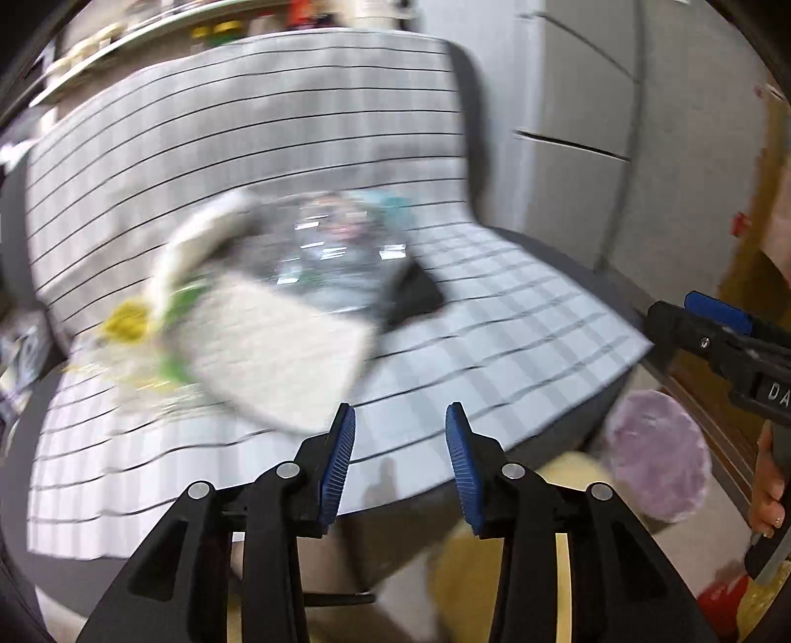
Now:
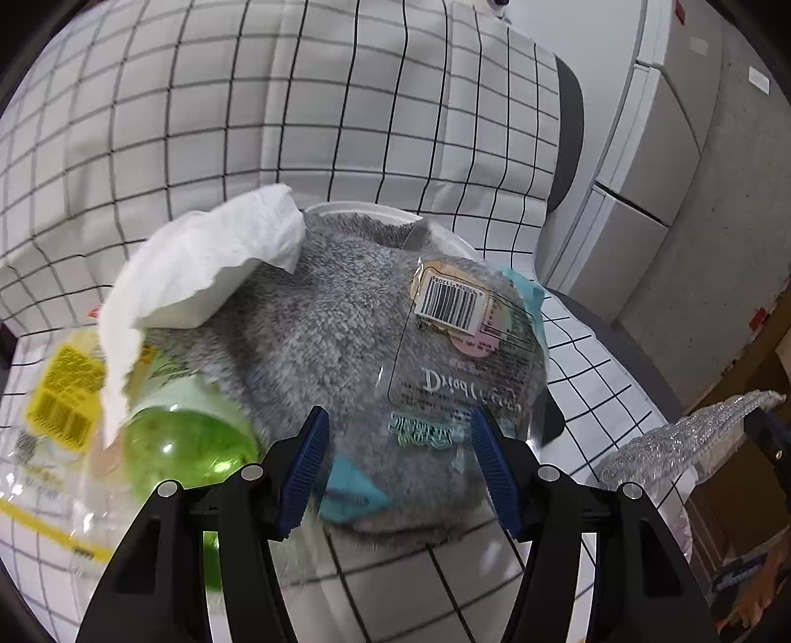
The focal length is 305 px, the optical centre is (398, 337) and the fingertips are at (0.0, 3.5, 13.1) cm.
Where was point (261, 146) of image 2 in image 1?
[228, 173]
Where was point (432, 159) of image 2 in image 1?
[350, 150]
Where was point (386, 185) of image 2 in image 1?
[321, 176]
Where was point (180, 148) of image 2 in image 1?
[182, 183]
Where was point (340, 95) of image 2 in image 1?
[270, 129]
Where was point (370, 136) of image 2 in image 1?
[299, 148]
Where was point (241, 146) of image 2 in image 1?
[216, 175]
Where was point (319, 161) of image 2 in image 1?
[268, 173]
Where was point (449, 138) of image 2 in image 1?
[360, 133]
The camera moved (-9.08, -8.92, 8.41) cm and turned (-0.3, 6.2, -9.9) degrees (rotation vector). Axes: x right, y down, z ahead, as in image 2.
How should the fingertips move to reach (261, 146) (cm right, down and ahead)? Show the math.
Same point in image 1: (228, 173)
Lens distortion: too large to triangulate
Depth: about 18.3 cm
Right of the camera: about -10.5 cm
Down from the camera: about -14.6 cm
Offset = (right, down, depth) - fingertips = (-10.5, -14.6, 18.3) - (0.0, 3.5, 13.1) = (-10.5, -18.1, 5.2) cm
Between the fingers? no
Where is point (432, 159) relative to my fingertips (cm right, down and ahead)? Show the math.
Same point in image 1: (350, 150)
Lens distortion: too large to triangulate
Depth: about 25.6 cm
Right of the camera: about 3.3 cm
Down from the camera: about -17.1 cm
Offset = (right, down, depth) - fingertips = (3.3, -17.1, 25.6) - (0.0, 3.5, 13.1) = (3.3, -20.6, 12.5) cm
Between the fingers? no
